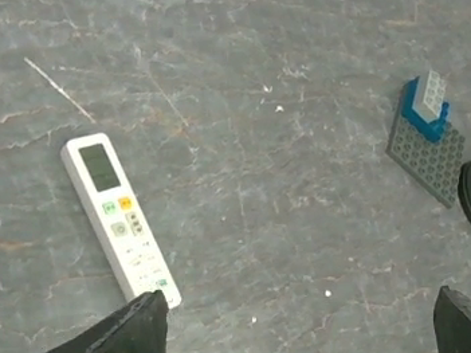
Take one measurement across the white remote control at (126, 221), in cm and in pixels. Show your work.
Actual size ~ 3.8 cm
Edge pixels: (96, 235), (143, 214)
Size in pixels = sqrt((143 - 96)**2 + (235 - 214)**2) = 51 px
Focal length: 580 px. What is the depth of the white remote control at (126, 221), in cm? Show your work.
Depth = focal length * actual size / size in pixels = 580 * 3.8 / 51 = 43.2 cm
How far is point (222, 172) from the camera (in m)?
0.55
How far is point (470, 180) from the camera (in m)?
0.80
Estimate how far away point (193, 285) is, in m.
0.49
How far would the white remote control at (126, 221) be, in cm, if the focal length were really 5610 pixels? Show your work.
Depth = focal length * actual size / size in pixels = 5610 * 3.8 / 51 = 418.0 cm
